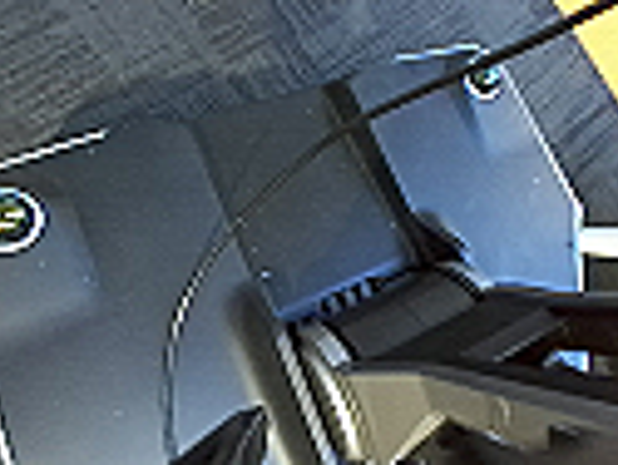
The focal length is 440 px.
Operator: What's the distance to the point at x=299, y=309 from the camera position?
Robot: 448 mm
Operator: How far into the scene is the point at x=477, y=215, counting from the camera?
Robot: 500 mm
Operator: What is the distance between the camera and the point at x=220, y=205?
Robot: 434 mm
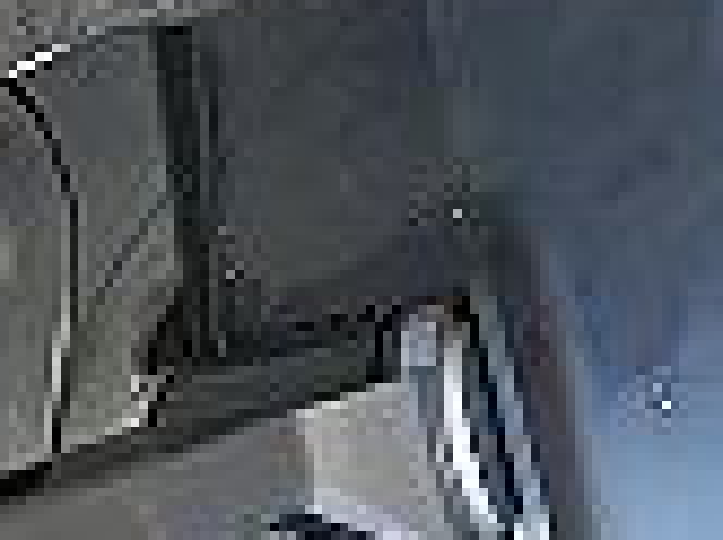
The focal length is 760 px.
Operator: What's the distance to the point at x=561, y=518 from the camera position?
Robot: 367 mm
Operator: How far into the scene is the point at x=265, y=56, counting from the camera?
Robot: 529 mm
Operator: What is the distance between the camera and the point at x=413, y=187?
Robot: 457 mm
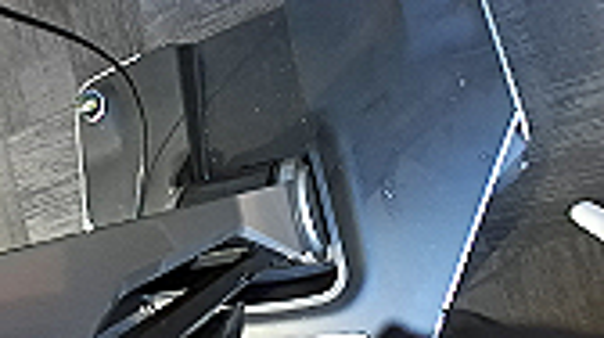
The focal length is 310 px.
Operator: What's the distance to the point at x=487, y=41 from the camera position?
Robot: 353 mm
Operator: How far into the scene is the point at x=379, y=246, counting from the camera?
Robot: 371 mm
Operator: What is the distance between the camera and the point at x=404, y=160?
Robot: 371 mm
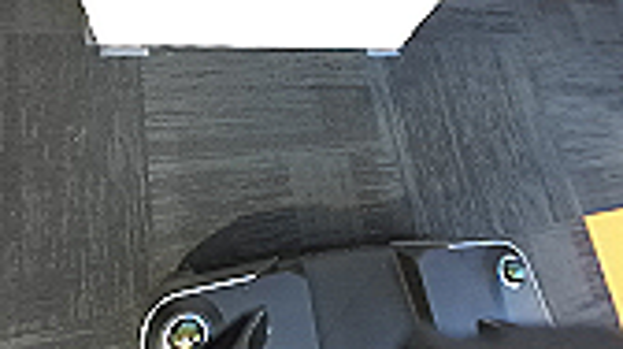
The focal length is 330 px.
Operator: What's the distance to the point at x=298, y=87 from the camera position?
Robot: 874 mm
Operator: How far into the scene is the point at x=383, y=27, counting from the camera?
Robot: 880 mm
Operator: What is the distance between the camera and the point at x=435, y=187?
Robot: 926 mm
